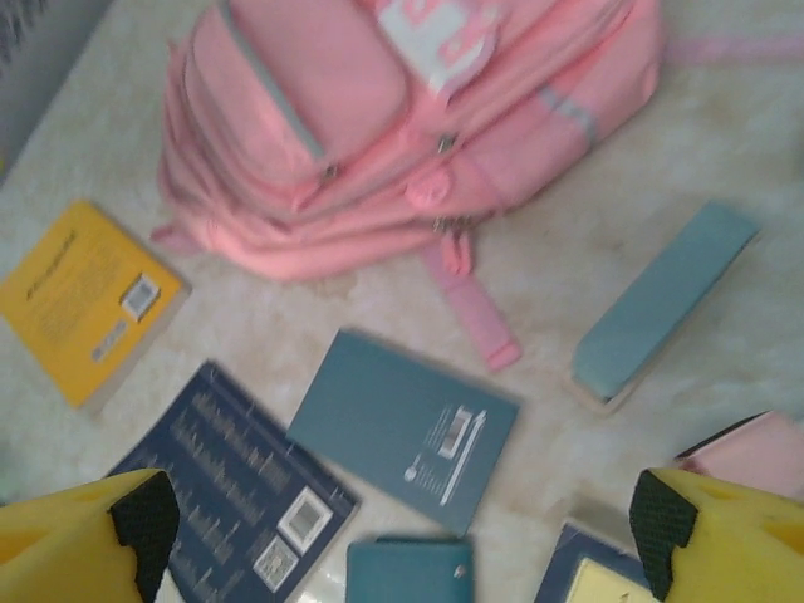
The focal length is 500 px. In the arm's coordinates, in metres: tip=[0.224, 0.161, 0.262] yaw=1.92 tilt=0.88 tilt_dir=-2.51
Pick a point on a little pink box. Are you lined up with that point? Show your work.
Little pink box: at (754, 456)
Spot straight below the gripper: (527, 500)
Offset right in the image ≈ 0.118 m
Offset up in the image ≈ 0.019 m
Image right, in the arm's axes = (cos(yaw), sin(yaw)) = (cos(1.92), sin(1.92)) = (-0.342, 0.940)
Image up, in the arm's axes = (-sin(yaw), cos(yaw)) = (-0.940, -0.342)
Move = offset right * image right + offset up * image up = 0.118 * (-0.342, 0.940) + 0.019 * (-0.940, -0.342) = (-0.058, 0.104) m
Target = tip + move = (0.224, 0.161) + (-0.058, 0.104) = (0.166, 0.265) m
Distance to move = sqrt((-0.058)^2 + 0.104^2) = 0.119 m
Lined up (within 0.02 m)? 0.119 >= 0.02, so no
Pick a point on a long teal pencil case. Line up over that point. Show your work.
Long teal pencil case: at (663, 302)
Spot straight below the gripper: (527, 500)
Offset right in the image ≈ 0.092 m
Offset up in the image ≈ 0.104 m
Image right, in the arm's axes = (cos(yaw), sin(yaw)) = (cos(1.92), sin(1.92)) = (-0.342, 0.940)
Image up, in the arm's axes = (-sin(yaw), cos(yaw)) = (-0.940, -0.342)
Move = offset right * image right + offset up * image up = 0.092 * (-0.342, 0.940) + 0.104 * (-0.940, -0.342) = (-0.129, 0.051) m
Target = tip + move = (0.224, 0.161) + (-0.129, 0.051) = (0.095, 0.212) m
Distance to move = sqrt((-0.129)^2 + 0.051^2) = 0.139 m
Already lined up (within 0.02 m)? 0.139 >= 0.02, so no
